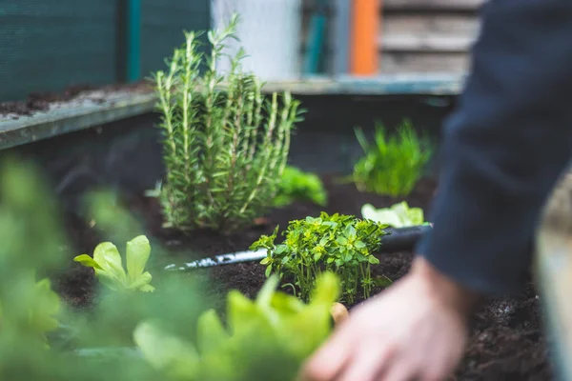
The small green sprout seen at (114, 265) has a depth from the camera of 117 cm.
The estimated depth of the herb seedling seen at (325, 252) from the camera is 119 cm.
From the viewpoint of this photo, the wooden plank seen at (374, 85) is 254 cm away.
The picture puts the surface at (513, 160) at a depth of 79 cm.
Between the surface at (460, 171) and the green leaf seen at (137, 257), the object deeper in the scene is the green leaf seen at (137, 257).
